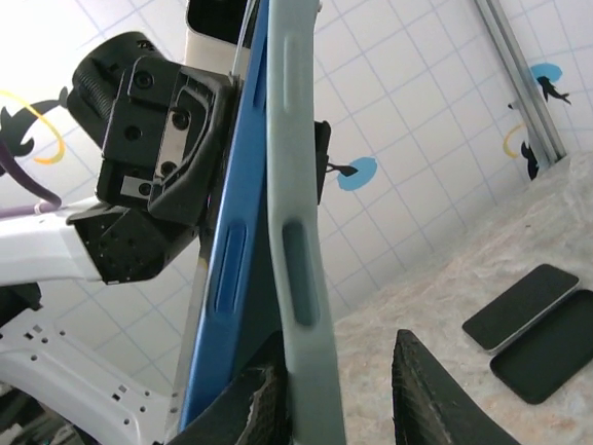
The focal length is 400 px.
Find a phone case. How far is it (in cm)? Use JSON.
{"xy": [579, 329], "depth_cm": 42.9}
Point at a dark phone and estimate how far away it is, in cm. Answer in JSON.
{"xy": [521, 305], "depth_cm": 49.7}
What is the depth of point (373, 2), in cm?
71.7
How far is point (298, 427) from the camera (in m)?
0.075
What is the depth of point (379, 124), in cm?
75.9
